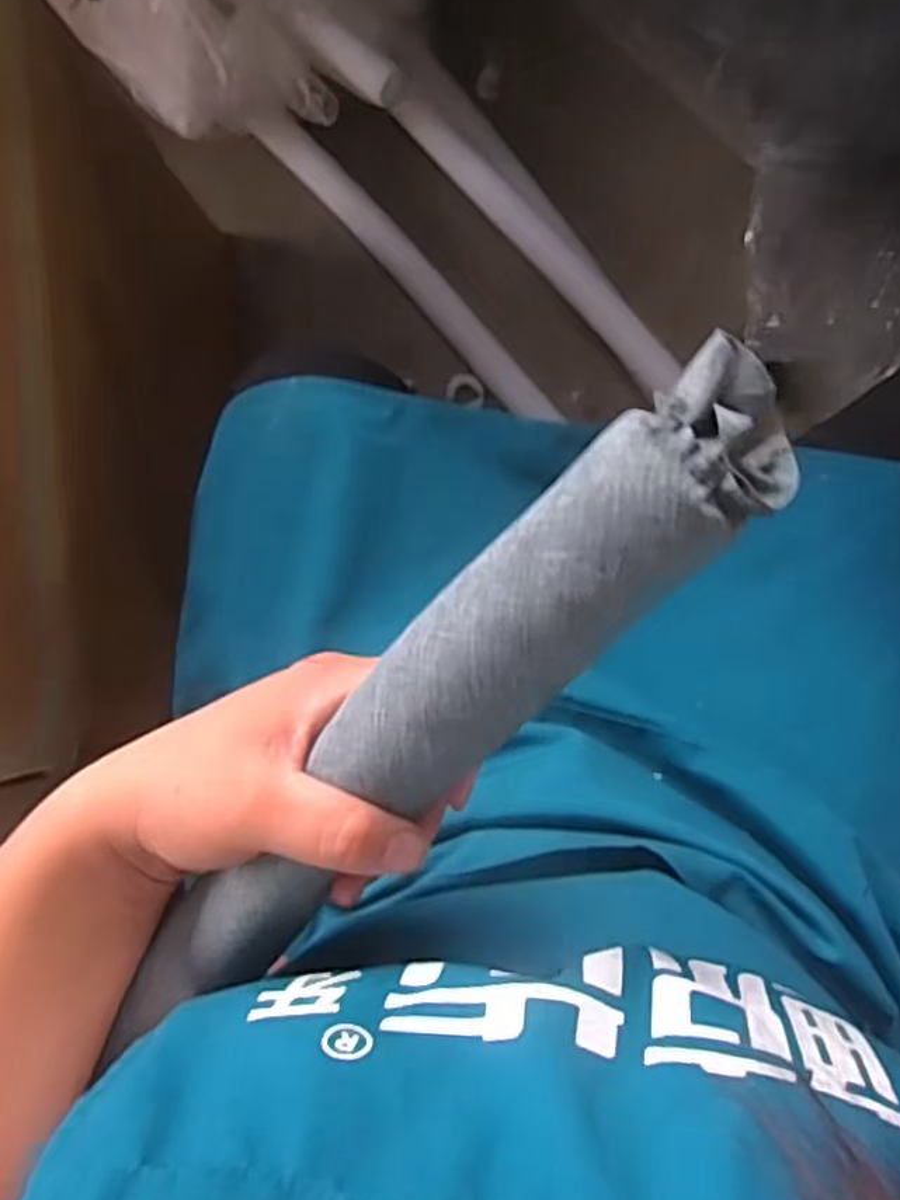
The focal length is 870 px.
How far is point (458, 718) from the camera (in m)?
0.251
